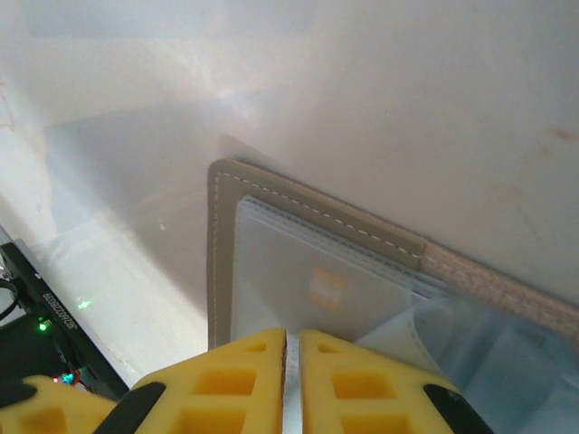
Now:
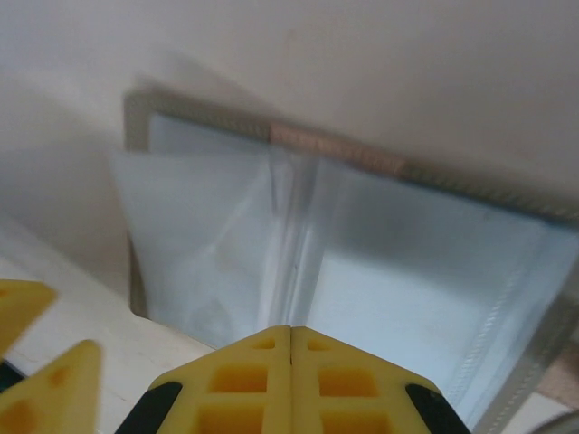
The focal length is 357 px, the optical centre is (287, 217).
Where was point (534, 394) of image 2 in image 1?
out of view
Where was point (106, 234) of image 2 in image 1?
[195, 289]
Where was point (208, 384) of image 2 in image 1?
on the gripper
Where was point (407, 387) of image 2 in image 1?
on the gripper
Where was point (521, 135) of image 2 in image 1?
out of view
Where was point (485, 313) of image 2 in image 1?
out of view
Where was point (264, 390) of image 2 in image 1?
on the gripper
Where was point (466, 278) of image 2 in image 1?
out of view
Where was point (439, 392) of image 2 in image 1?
on the gripper
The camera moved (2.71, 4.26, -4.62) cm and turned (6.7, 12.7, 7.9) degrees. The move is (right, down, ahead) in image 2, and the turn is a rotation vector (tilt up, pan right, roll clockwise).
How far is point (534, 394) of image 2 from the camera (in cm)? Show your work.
Match in image 1: out of view, so can't triangulate
Estimated depth ≈ 11.2 cm
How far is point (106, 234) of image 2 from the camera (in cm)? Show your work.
Match in image 1: (195, 289)
Lens distortion: small
Without the rotation = (195, 289) rotated by (-6.7, -12.7, -7.9) degrees = (115, 362)
Parallax in y = 362 − 234 = 128 px
Pixels from centre = 362 − 217 = 145 px
Depth = (focal length × move down − pixels from centre × move ahead) ÷ parallax = (357 × 4.26 − 145 × (-4.62)) ÷ 128 = (1520.82 − (-669.9)) ÷ 128 = 2190.72 ÷ 128 = 17.1 cm
